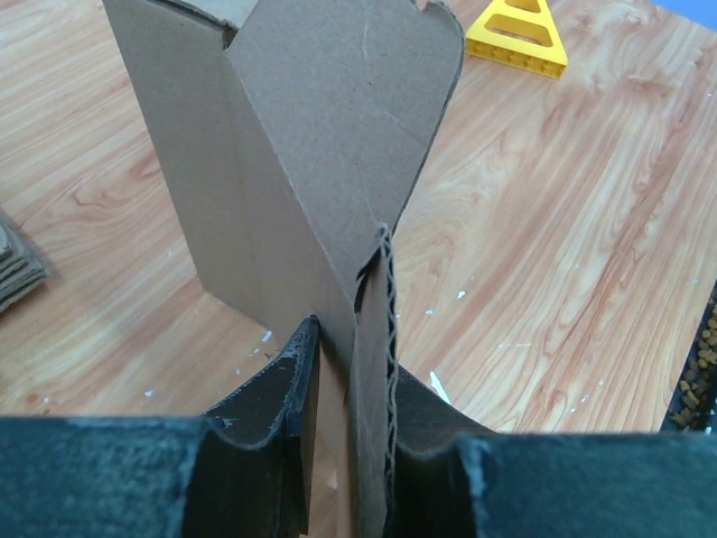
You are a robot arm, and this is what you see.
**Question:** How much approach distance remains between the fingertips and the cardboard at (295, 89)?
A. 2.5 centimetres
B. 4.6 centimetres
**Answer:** A

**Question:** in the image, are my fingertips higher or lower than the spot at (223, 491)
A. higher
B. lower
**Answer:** A

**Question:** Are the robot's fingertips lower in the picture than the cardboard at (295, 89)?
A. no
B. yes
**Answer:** B

